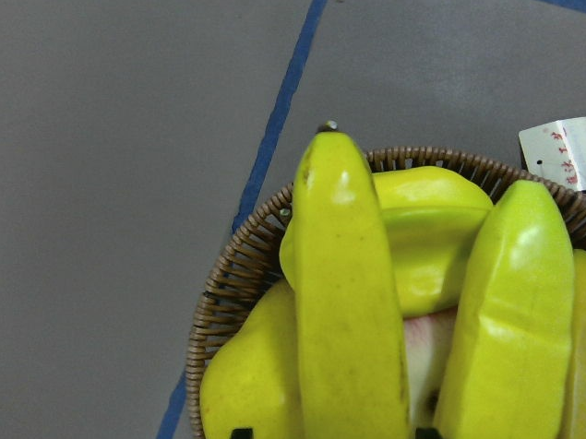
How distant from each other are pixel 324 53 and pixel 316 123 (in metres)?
0.044

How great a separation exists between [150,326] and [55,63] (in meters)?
0.187

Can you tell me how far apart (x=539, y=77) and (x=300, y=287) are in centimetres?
20.3

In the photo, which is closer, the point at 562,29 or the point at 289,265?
the point at 289,265

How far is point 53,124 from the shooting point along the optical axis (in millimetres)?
285

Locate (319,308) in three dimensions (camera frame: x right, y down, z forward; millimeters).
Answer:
(9, 31, 148)

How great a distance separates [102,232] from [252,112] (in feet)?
0.409

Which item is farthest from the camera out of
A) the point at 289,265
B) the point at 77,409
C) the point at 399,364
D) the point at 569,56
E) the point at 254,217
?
the point at 77,409

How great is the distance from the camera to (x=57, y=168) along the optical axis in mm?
284

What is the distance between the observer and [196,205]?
272mm

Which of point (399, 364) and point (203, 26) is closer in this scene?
point (399, 364)

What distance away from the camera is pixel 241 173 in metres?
0.269

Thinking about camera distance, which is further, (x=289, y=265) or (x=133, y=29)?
(x=133, y=29)

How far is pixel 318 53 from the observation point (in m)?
0.265

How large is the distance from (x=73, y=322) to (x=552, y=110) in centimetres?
32.5

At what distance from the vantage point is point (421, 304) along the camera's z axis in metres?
0.182

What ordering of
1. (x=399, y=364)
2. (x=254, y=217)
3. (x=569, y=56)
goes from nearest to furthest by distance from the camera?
1. (x=399, y=364)
2. (x=254, y=217)
3. (x=569, y=56)

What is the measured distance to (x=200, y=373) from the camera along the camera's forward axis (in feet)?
0.737

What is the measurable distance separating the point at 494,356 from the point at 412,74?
0.177m

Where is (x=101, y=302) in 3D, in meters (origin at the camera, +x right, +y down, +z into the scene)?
(-0.125, 0.054, 0.278)

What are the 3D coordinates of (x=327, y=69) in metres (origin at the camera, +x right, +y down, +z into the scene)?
(0.021, -0.093, 0.264)

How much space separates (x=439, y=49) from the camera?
0.842ft

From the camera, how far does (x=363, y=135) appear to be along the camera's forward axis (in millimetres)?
260
